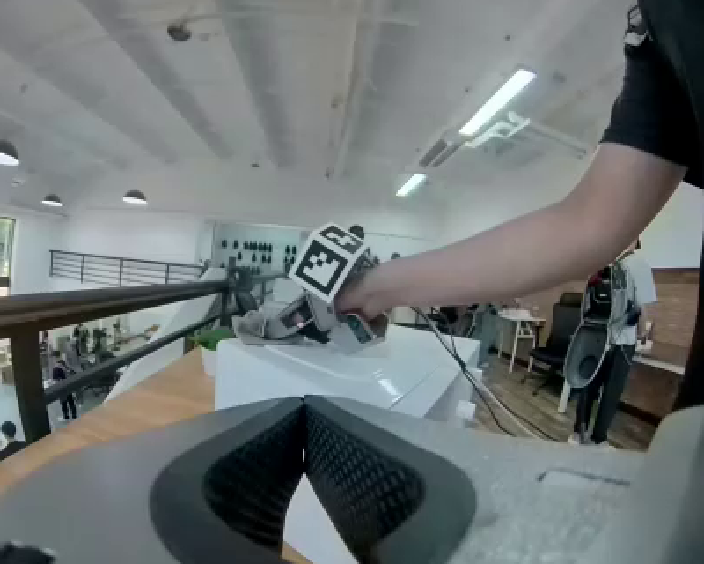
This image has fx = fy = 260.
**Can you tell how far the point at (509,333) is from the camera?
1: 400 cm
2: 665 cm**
1

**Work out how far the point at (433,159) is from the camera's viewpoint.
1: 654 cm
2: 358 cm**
2

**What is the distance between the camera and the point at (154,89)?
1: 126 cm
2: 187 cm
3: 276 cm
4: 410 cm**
3

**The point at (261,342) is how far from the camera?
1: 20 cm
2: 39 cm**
2

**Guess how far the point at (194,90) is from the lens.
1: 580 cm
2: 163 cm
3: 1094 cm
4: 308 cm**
4

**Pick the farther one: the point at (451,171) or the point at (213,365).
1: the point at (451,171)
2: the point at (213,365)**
1

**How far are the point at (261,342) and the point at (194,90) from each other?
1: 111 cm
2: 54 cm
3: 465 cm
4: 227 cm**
3

